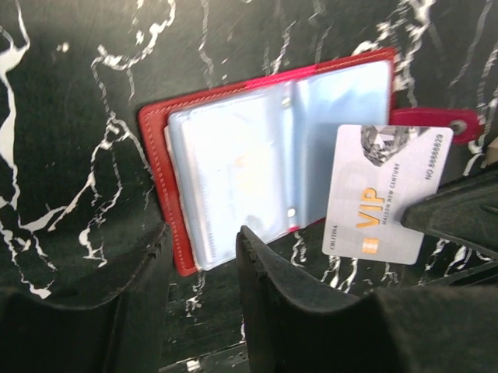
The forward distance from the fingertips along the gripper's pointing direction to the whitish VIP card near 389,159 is 4cm.
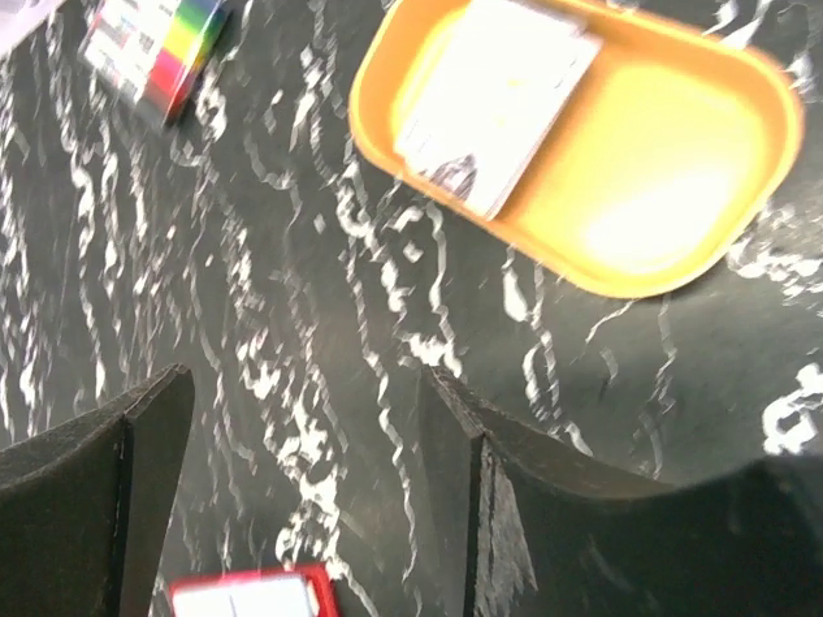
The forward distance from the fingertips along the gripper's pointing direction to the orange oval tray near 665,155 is 13cm.
